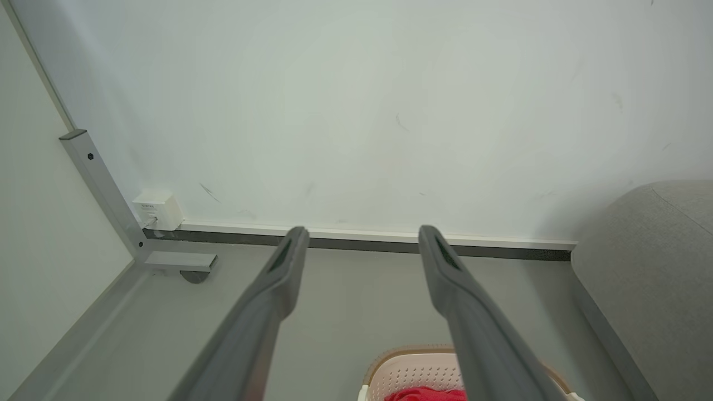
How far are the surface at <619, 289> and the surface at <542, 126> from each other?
Around 34.6 cm.
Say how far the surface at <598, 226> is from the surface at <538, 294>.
Around 22.9 cm.
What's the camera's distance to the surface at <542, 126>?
Around 56.1 cm.
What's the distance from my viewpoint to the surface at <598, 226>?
Around 54.3 cm.
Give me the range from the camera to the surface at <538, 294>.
Around 68.1 cm.
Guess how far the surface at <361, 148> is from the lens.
Around 62.0 cm.
